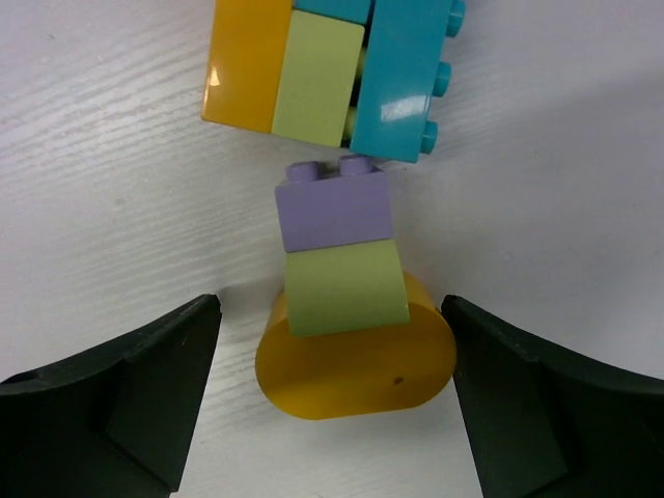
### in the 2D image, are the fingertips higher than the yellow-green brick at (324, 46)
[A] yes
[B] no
B

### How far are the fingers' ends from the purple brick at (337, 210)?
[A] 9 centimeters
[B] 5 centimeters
B

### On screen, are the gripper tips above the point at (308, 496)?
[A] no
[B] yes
B

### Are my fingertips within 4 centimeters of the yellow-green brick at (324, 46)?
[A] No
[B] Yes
A

